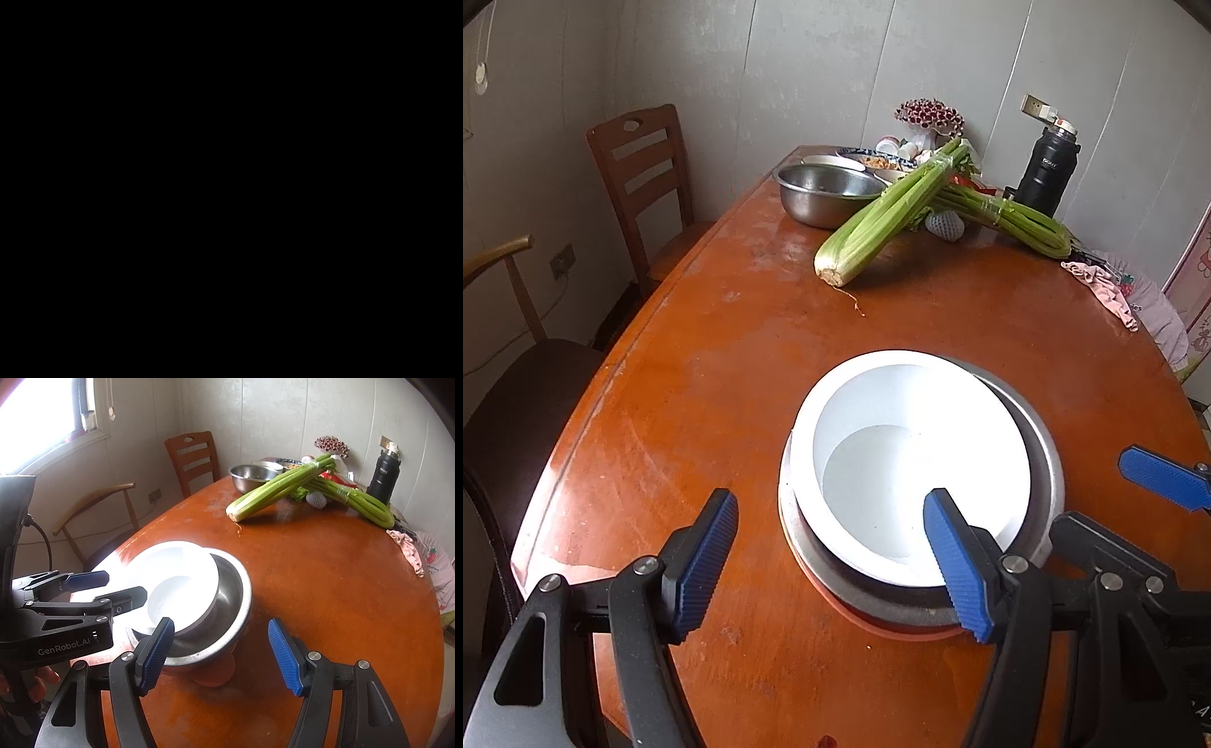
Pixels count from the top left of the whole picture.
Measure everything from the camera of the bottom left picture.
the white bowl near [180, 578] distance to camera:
20.3 centimeters
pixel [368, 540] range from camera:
37.4 centimeters
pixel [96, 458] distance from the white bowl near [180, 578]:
94.2 centimeters
